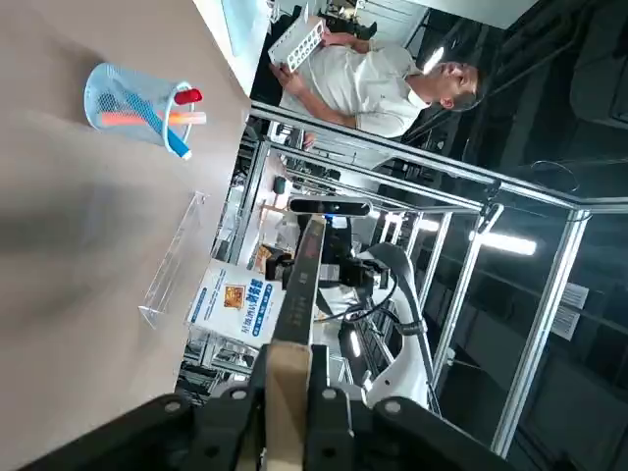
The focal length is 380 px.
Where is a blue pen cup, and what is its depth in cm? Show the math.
Location: (110, 85)
Opposite edges: (130, 138), (146, 75)
Size in pixels = sqrt((146 - 130)**2 + (138 - 75)**2) = 65 px
Real size ~ 8.1 cm
Distance from the camera = focal length * real size / size in pixels = 380 * 8.1 / 65 = 47.4 cm
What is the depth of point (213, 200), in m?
1.132
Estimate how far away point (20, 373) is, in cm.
46.0
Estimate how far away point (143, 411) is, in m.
0.100
